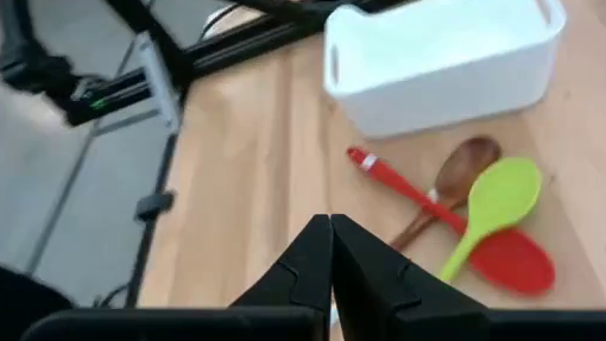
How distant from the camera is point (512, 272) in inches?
10.89

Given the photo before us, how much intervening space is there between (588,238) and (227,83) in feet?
1.56

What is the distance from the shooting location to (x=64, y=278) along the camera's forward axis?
1.80 metres

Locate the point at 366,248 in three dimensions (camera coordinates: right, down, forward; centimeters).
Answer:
(1.3, 1.7, 8.2)

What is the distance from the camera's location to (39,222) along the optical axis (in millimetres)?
2146

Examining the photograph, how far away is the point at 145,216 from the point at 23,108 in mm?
3491

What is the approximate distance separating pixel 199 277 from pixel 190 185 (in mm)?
131

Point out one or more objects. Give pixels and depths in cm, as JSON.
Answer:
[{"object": "green spoon", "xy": [493, 202], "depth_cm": 29.8}, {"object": "red spatula", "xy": [484, 246], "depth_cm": 29.5}, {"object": "brown wooden spoon", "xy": [458, 174], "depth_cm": 33.6}]

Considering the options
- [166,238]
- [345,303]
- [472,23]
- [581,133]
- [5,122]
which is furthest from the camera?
[5,122]

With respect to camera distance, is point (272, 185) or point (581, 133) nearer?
point (581, 133)

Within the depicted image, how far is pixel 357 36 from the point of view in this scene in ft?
1.42

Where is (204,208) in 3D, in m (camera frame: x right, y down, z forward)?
(-0.119, 0.046, 0.460)

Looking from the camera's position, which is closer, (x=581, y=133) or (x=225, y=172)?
(x=581, y=133)

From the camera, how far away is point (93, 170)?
87.37 inches

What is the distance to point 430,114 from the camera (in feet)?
1.19

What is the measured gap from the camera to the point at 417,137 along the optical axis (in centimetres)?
38.8

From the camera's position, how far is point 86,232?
1929mm

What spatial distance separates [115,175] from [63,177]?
19.64 inches
